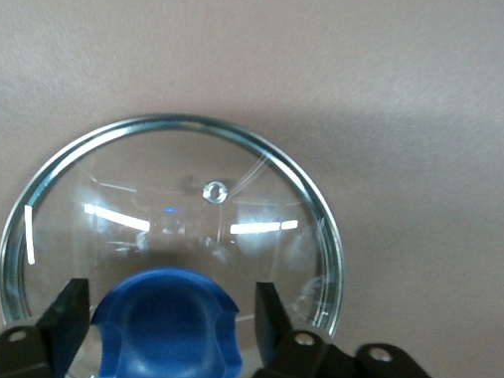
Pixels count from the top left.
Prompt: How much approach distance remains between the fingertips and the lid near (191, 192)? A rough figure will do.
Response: That'd be 3 centimeters.

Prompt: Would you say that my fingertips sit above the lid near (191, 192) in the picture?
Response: No.

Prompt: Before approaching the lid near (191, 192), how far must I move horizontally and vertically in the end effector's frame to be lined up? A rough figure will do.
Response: Shift 1 centimeter right and 5 centimeters up.

